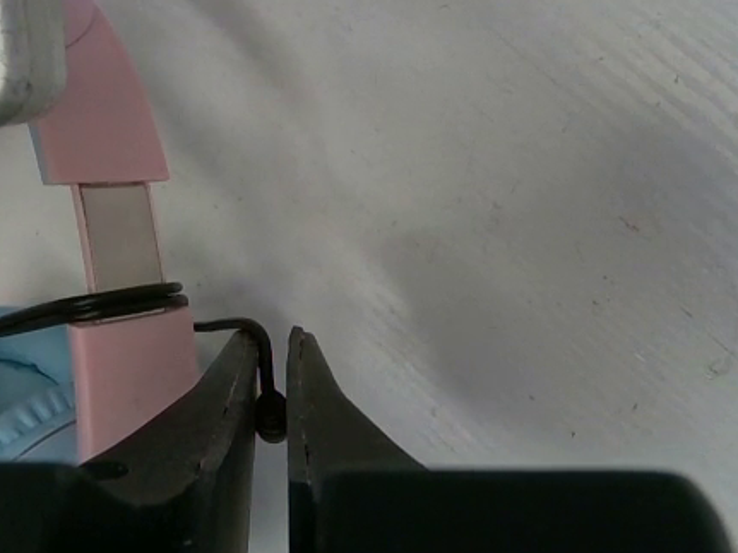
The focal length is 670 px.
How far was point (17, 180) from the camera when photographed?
246 mm

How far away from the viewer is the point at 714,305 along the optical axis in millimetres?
170

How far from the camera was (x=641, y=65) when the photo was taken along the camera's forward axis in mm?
167

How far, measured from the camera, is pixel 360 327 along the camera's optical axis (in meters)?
0.204

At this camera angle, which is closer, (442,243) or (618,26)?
(618,26)

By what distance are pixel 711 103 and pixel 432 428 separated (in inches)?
4.40

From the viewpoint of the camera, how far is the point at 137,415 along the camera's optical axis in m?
0.134

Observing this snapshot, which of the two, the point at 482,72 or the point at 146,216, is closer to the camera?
the point at 146,216

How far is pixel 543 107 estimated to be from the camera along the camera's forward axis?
17.6 centimetres

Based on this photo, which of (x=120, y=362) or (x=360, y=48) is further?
(x=360, y=48)

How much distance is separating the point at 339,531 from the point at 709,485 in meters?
0.174

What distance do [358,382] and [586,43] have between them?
113mm

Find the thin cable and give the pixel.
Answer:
(125,303)

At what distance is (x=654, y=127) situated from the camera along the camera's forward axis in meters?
0.168

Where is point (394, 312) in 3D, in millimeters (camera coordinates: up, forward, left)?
(-11, 200, -7)

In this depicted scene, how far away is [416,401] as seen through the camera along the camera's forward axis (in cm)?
20.2

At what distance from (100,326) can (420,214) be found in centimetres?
9.7

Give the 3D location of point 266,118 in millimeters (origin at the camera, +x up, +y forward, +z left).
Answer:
(48, 204, 32)
